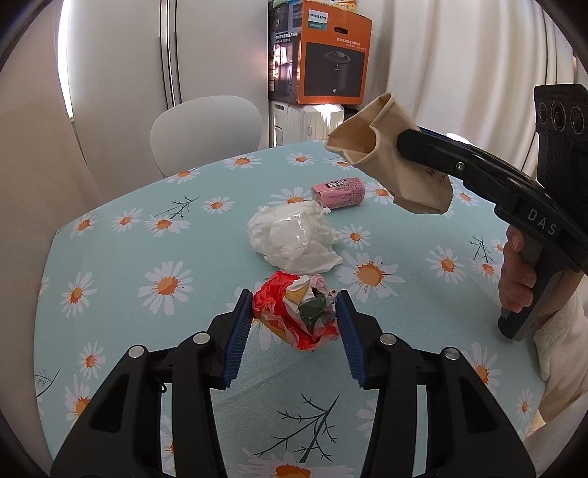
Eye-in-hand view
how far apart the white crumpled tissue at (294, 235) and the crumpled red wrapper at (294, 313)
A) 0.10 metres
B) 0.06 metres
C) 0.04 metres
A)
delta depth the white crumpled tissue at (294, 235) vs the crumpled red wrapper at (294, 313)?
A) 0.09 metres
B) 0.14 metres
A)
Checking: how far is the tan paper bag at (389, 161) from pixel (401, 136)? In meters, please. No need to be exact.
0.02 metres
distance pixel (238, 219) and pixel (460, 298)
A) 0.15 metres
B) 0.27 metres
B)
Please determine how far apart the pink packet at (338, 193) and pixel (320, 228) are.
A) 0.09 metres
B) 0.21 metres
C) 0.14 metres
A)
